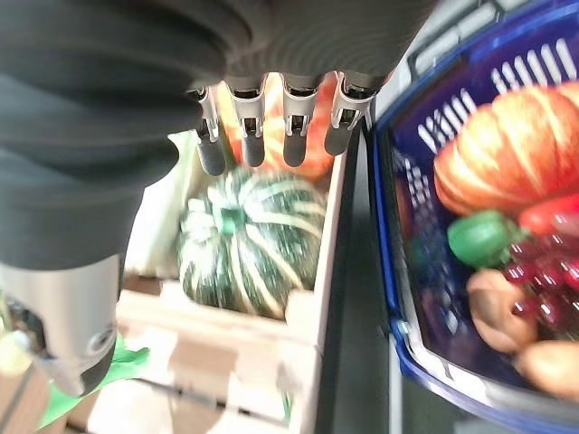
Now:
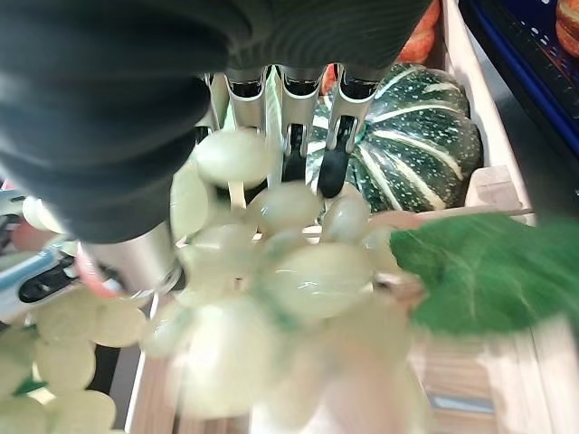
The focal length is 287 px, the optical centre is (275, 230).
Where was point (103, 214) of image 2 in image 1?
on the gripper
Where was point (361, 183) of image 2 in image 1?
[219, 273]
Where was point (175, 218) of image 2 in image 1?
out of view
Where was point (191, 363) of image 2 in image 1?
out of view
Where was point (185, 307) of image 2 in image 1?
out of view
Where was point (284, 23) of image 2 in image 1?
on the gripper
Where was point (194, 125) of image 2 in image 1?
on the gripper
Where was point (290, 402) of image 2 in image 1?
out of view
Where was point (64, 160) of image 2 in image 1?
on the gripper
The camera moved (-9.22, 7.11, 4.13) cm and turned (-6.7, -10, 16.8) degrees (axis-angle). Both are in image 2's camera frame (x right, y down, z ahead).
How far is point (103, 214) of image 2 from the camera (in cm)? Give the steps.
In image 1: it moves with the camera, so can't triangulate
Depth ≈ 6.3 cm
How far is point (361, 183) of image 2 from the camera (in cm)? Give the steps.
In image 1: (219, 273)
Lens distortion: small
Without the rotation = (219, 273) rotated by (6.7, 10, -16.8) degrees = (279, 246)
Parallax in x = 279 - 361 = -82 px
Pixels from centre = 279 - 275 = 4 px
Depth = (focal length × move right - pixels from centre × move ahead) / parallax = (287 × (-9.22) - 4 × 4.13) / (-82) = (-2646.14 - 16.52) / (-82) = -2662.66 / (-82) = 32.5 cm
